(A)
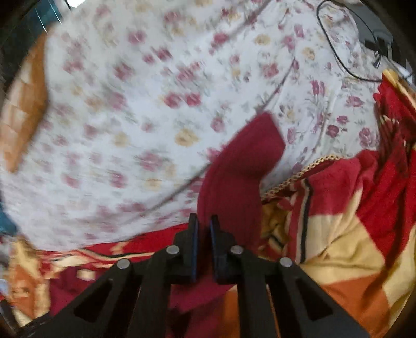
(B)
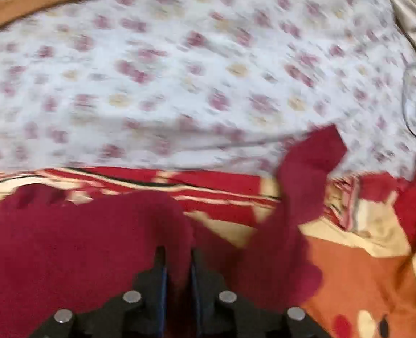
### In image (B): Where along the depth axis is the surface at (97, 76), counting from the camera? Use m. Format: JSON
{"value_m": 0.282}

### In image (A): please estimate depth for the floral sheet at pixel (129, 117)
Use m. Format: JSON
{"value_m": 0.196}

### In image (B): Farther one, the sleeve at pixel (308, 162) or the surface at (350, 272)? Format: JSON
{"value": "sleeve at pixel (308, 162)"}

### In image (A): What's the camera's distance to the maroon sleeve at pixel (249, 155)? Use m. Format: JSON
{"value_m": 0.137}

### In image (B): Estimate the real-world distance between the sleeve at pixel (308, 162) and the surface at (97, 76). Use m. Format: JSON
{"value_m": 0.337}

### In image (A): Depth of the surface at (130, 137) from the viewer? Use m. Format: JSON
{"value_m": 0.199}

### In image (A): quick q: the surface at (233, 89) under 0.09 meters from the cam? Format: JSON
{"value": false}

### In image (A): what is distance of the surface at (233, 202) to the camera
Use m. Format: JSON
{"value_m": 0.148}

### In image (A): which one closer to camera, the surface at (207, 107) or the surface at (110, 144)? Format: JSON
{"value": "surface at (207, 107)"}

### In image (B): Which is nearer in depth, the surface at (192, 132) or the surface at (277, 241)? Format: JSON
{"value": "surface at (277, 241)"}

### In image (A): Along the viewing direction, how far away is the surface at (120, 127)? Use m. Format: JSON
{"value_m": 0.200}

